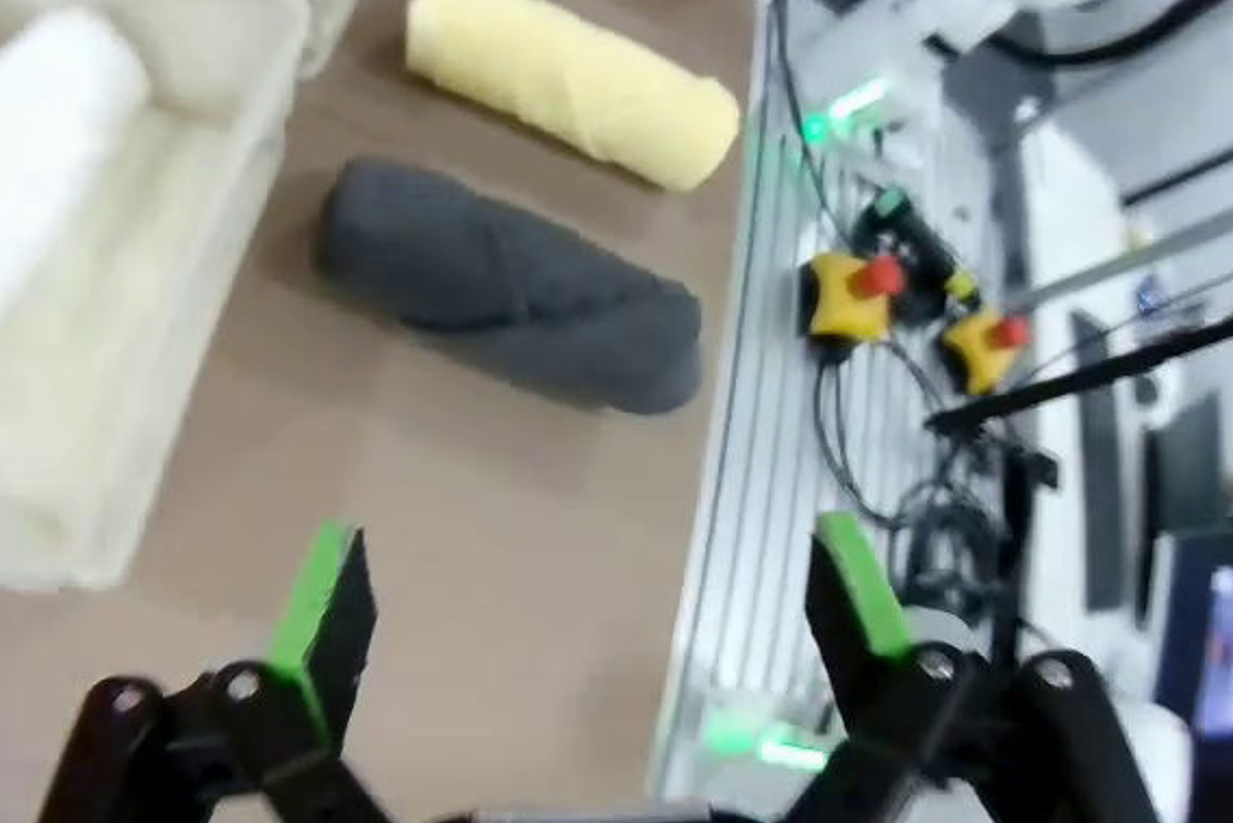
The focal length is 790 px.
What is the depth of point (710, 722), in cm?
61.8
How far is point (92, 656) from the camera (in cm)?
31.6
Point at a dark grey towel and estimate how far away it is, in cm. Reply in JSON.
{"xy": [539, 307], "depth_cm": 40.6}
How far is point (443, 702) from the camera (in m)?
0.393
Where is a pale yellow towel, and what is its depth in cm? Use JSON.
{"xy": [496, 46], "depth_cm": 44.7}
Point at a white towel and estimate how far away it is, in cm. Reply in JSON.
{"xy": [37, 122], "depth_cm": 30.0}
